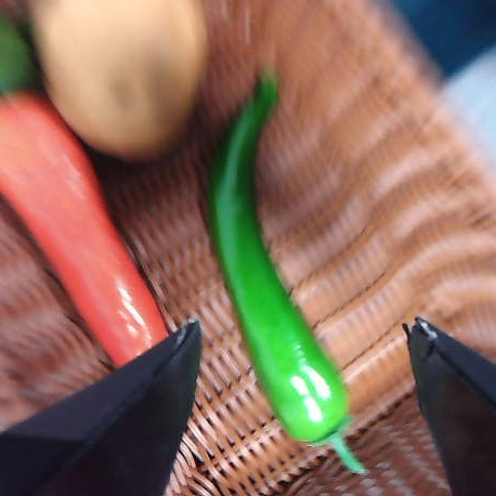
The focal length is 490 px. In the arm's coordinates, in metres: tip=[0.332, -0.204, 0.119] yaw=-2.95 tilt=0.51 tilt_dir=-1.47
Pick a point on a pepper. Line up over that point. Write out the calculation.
Pepper: at (13, 135)
Going straight down, the gripper lands at: (299, 328)
Error right in the picture ≈ -0.113 m
Error up in the picture ≈ 0.078 m
Picture right, in the arm's axes = (cos(yaw), sin(yaw)) = (cos(-2.95), sin(-2.95)) = (-0.982, -0.190)
Picture up, in the arm's axes = (-sin(yaw), cos(yaw)) = (0.190, -0.982)
Move = error right × picture right + error up × picture up = -0.113 × (-0.982, -0.190) + 0.078 × (0.190, -0.982) = (0.126, -0.055) m
New position = tip + move = (0.332, -0.204) + (0.126, -0.055) = (0.458, -0.259) m
Length of the move = √(0.126² + (-0.055)²) = 0.137 m
Already lined up (within 0.02 m)? 0.137 ≥ 0.02, so no
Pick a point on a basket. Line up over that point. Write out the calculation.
Basket: at (391, 224)
Going straight down, the gripper lands at: (299, 328)
Error right in the picture ≈ 0.045 m
Error up in the picture ≈ 0.048 m
Picture right, in the arm's axes = (cos(yaw), sin(yaw)) = (cos(-2.95), sin(-2.95)) = (-0.982, -0.190)
Picture up, in the arm's axes = (-sin(yaw), cos(yaw)) = (0.190, -0.982)
Move = error right × picture right + error up × picture up = 0.045 × (-0.982, -0.190) + 0.048 × (0.190, -0.982) = (-0.035, -0.056) m
New position = tip + move = (0.332, -0.204) + (-0.035, -0.056) = (0.297, -0.260) m
Length of the move = √((-0.035)² + (-0.056)²) = 0.066 m
Already lined up (within 0.02 m)? 0.066 ≥ 0.02, so no
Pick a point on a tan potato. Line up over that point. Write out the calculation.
Tan potato: at (121, 40)
Going straight down, the gripper lands at: (299, 328)
Error right in the picture ≈ -0.067 m
Error up in the picture ≈ 0.109 m
Picture right, in the arm's axes = (cos(yaw), sin(yaw)) = (cos(-2.95), sin(-2.95)) = (-0.982, -0.190)
Picture up, in the arm's axes = (-sin(yaw), cos(yaw)) = (0.190, -0.982)
Move = error right × picture right + error up × picture up = -0.067 × (-0.982, -0.190) + 0.109 × (0.190, -0.982) = (0.087, -0.094) m
New position = tip + move = (0.332, -0.204) + (0.087, -0.094) = (0.419, -0.298) m
Length of the move = √(0.087² + (-0.094)²) = 0.128 m
Already lined up (within 0.02 m)? 0.128 ≥ 0.02, so no
